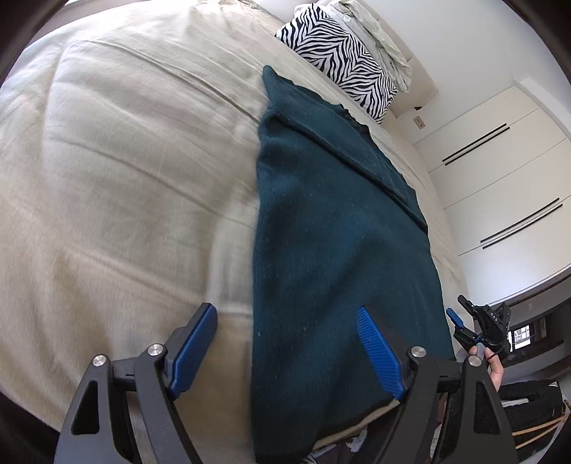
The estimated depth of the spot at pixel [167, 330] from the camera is 0.097 m.
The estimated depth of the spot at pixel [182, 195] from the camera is 0.131 m.
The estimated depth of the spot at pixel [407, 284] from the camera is 0.284 m.
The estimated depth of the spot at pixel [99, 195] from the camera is 0.092 m.
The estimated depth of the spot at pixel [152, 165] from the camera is 0.121 m.
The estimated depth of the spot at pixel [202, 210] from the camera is 0.139 m.
